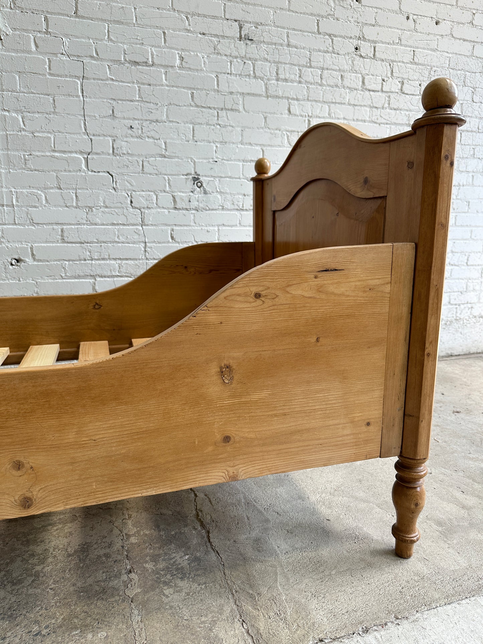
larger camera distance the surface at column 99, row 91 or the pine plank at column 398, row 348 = the surface at column 99, row 91
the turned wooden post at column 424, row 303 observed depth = 1.2 m
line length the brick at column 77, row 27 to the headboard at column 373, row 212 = 1.4 m
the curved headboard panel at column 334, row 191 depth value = 1.4 m
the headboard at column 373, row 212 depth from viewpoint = 1.3 m
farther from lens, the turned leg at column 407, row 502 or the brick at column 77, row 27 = the brick
